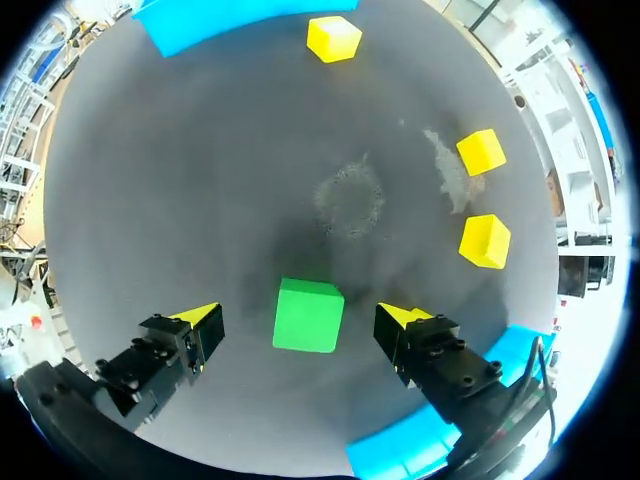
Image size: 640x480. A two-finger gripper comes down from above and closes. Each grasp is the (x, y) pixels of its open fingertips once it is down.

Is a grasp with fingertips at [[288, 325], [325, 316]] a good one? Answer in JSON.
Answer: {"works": false, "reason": "too_narrow"}

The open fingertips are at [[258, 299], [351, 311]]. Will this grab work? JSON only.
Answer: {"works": true}

